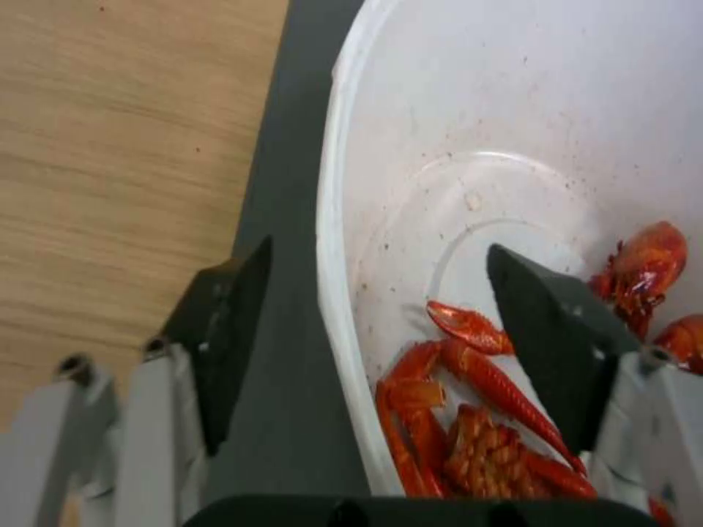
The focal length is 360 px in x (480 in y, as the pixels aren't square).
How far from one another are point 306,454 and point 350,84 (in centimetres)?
11.9

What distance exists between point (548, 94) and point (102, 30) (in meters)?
0.272

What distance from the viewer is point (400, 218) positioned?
0.653 feet

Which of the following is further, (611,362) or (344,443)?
(344,443)

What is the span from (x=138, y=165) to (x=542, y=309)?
7.97 inches

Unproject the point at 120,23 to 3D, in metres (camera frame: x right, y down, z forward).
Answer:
(-0.149, -0.118, 0.228)

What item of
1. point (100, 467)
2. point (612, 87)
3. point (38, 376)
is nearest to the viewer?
point (100, 467)

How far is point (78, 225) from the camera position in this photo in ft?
0.583

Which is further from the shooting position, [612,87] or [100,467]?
[612,87]

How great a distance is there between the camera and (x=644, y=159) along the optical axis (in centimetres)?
19.2

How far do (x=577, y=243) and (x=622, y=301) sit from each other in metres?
0.039

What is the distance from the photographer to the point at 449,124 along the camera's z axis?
0.200m

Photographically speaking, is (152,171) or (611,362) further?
(152,171)

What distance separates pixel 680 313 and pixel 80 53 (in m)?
0.357

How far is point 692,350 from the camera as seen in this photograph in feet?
0.509

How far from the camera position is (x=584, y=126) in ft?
0.658

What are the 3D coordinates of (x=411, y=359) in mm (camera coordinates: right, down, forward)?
(29, 33, 166)

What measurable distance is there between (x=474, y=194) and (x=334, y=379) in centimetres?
11.6

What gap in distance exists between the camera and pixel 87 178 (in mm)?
187

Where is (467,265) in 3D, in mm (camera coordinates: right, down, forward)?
(65, 0, 198)

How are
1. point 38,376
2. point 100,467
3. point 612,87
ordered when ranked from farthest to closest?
point 612,87 → point 38,376 → point 100,467

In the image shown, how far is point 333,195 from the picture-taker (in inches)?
4.31

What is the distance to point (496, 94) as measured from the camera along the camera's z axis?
197 mm
